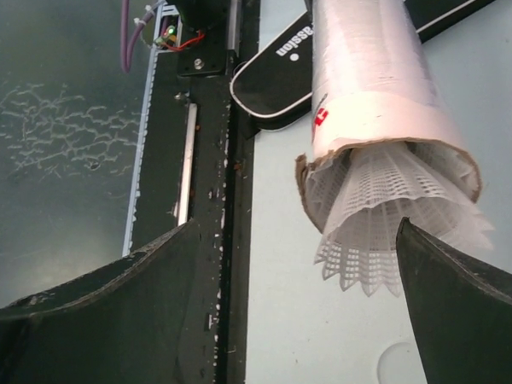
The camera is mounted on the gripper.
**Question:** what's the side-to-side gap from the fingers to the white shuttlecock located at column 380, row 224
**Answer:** From here, 3.6cm right.

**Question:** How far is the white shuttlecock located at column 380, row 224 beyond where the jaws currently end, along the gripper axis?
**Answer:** 0.8cm.

